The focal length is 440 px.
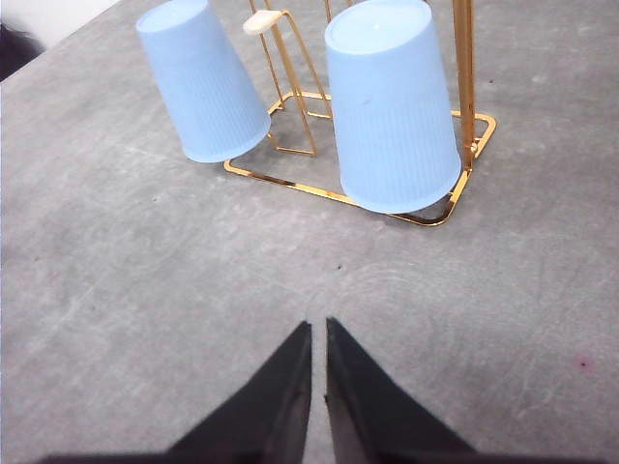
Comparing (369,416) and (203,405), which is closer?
(369,416)

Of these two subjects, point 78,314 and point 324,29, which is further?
point 324,29

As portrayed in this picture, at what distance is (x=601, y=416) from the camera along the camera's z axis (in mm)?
218

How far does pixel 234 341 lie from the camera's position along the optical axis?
11.89 inches

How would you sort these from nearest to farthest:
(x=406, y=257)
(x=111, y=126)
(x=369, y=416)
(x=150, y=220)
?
1. (x=369, y=416)
2. (x=406, y=257)
3. (x=150, y=220)
4. (x=111, y=126)

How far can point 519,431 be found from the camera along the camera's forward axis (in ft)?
0.731

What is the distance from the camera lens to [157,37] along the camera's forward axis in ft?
1.013

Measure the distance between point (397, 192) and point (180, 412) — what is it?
7.72 inches

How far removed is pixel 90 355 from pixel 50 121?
42.6 cm

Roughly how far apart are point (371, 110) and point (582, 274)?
0.535 ft

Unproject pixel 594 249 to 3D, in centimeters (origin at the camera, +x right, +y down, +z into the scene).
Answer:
(17.3, 1.2, 27.6)

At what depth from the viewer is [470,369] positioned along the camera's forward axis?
24.9 cm

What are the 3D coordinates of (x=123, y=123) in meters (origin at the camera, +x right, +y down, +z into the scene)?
(-0.244, -0.135, 0.552)

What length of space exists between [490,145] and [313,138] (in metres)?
0.162

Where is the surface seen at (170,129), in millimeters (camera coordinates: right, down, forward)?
(-172, -119, 512)

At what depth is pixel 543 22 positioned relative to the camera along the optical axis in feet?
1.473

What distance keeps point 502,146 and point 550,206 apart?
7.2cm

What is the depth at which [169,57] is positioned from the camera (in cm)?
31.7

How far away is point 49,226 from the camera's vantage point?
0.449 m

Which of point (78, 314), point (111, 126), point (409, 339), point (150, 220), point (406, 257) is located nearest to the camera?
point (409, 339)

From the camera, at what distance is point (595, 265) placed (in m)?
0.269

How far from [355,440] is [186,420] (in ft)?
0.762

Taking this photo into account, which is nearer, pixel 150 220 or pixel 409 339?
pixel 409 339
